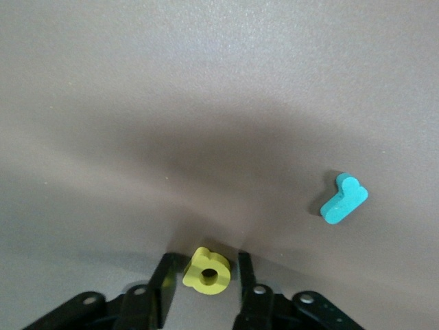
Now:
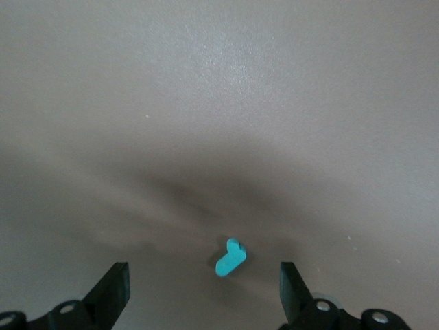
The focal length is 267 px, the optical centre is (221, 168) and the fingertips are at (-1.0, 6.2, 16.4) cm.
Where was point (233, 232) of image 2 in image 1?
[344, 164]
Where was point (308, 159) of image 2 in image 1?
out of view
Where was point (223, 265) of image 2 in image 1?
[336, 208]
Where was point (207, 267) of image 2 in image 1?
[307, 214]
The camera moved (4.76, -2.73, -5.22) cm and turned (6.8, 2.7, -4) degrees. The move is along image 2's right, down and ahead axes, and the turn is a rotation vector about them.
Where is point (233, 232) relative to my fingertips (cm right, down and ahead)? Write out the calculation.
Match in image 1: (344, 164)
Lens distortion: small
With the camera's turn undone = (344, 164) rotated by (-6.8, -2.7, 4) degrees = (329, 204)
Parallax in x = 329 - 233 = 96 px
Pixels from centre = 329 - 221 = 108 px
Depth = (focal length × move right - pixels from centre × move ahead) / parallax = (267 × 4.76 - 108 × (-5.22)) / 96 = (1270.92 - (-563.76)) / 96 = 1834.68 / 96 = 19.1 cm
Right of the camera = (x - centre x) × depth / focal length = (233 - 221) × 19.1 / 267 = 0.9 cm
Down from the camera = (y - centre y) × depth / focal length = (232 - 168) × 19.1 / 267 = 4.6 cm
From the fingertips = (right, down, depth) - fingertips = (0.9, 4.6, 19.1) - (-1.0, 6.2, 16.4) = (1.9, -1.6, 2.7) cm
Between the fingers? no
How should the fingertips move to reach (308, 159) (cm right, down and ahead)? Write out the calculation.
Match in image 1: out of view, so can't triangulate
Estimated depth ≈ 17.8 cm
Right of the camera = (x - centre x) × depth / focal length = (308 - 221) × 17.8 / 267 = 5.8 cm
Down from the camera = (y - centre y) × depth / focal length = (159 - 168) × 17.8 / 267 = -0.6 cm
From the fingertips = (right, down, depth) - fingertips = (5.8, -0.6, 17.8) - (-1.0, 6.2, 16.4) = (6.8, -6.8, 1.4) cm
Between the fingers? no
